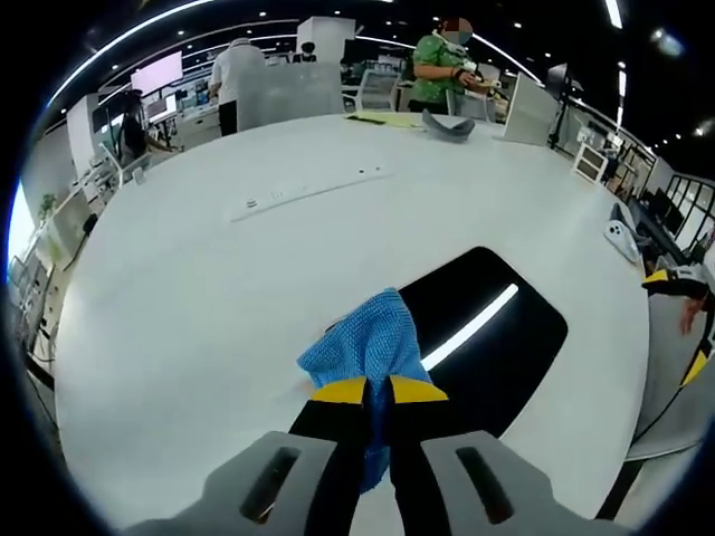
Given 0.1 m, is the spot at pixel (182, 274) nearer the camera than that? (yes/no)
no

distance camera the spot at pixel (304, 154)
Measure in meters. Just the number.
0.462

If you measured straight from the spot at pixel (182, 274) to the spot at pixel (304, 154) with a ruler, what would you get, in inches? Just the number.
14.4

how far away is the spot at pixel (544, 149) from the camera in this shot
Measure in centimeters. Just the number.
102.5

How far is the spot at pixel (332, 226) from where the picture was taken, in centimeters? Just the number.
29.2

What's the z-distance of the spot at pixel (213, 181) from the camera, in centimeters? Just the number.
38.2

